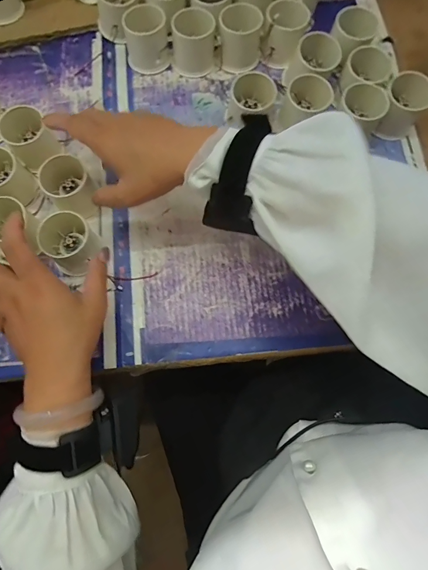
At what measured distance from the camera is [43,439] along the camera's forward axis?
25.0 centimetres

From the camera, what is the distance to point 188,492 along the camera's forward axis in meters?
0.469

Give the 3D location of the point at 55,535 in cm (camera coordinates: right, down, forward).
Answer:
(-11.6, 18.2, 23.9)

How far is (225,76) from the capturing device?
0.429m

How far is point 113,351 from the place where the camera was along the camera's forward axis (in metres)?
0.344

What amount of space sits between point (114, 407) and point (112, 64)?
421mm

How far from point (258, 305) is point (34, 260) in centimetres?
22.4

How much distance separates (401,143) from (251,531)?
17.54 inches

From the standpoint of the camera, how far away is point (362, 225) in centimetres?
22.2

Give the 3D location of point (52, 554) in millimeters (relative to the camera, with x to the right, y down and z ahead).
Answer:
(-116, 193, 234)

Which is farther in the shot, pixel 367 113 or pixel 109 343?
pixel 367 113

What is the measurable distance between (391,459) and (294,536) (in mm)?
79

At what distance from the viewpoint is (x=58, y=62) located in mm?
428

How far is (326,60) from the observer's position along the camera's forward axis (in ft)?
1.354

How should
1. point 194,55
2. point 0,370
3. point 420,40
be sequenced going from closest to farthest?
1. point 0,370
2. point 194,55
3. point 420,40

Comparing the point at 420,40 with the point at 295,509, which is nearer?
the point at 295,509

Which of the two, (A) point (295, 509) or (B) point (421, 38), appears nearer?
(A) point (295, 509)

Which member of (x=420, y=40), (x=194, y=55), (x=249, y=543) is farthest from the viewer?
(x=420, y=40)

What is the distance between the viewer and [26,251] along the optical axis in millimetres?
268

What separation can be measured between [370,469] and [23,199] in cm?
41.2

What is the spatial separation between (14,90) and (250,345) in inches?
17.46

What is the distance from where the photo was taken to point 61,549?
0.237 m

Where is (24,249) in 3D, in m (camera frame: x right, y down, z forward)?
(-0.158, -0.029, 0.268)
